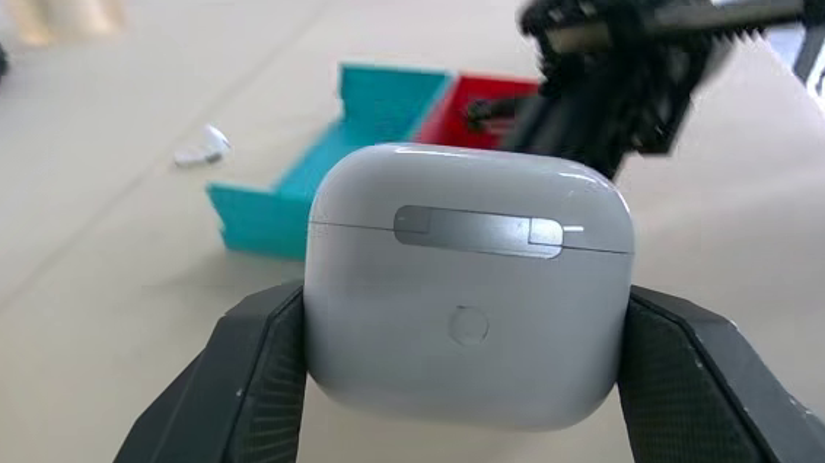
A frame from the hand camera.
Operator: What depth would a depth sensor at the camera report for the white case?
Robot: 0.089 metres
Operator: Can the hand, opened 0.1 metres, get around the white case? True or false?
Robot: true
